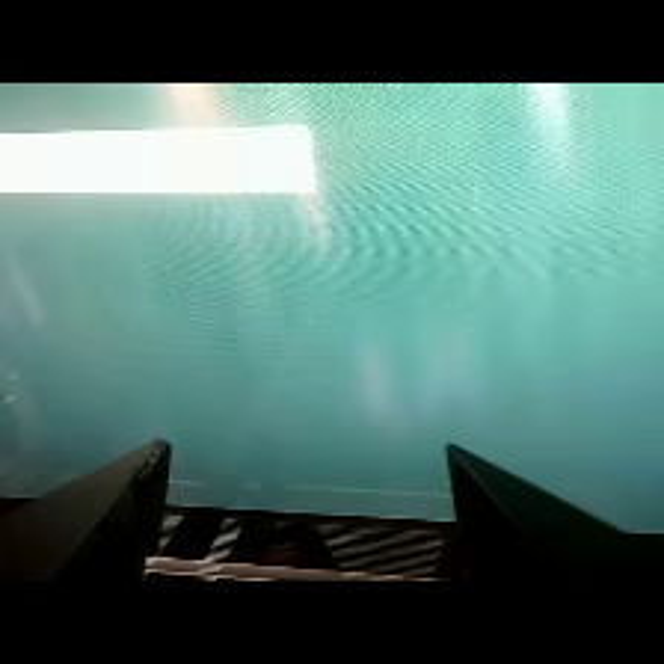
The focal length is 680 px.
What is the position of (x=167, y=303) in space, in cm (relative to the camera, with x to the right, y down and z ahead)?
(-5.8, -3.2, 33.0)

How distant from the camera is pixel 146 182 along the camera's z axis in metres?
0.305

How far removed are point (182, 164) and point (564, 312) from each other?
0.179 meters

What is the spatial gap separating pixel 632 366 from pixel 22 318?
0.294 m

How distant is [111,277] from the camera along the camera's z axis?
33.0 centimetres

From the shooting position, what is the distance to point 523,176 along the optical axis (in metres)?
0.275

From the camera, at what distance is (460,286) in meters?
0.300

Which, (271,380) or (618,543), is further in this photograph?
(271,380)

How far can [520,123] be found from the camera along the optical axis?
26.7cm

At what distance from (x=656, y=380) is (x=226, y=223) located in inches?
8.00

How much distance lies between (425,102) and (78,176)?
0.512ft

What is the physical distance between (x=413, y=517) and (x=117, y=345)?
0.179m

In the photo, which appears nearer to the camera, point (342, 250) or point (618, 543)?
point (618, 543)

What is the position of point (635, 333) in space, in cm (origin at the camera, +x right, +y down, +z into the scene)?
(15.0, -1.5, 29.4)

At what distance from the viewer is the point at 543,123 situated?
0.265 m

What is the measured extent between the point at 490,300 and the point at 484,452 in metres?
0.079

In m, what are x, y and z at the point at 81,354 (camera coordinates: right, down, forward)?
(-0.107, -0.008, 0.353)

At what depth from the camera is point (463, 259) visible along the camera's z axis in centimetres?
29.4

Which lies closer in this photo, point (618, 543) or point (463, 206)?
point (618, 543)

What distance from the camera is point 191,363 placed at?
1.126ft

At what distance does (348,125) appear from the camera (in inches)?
10.96
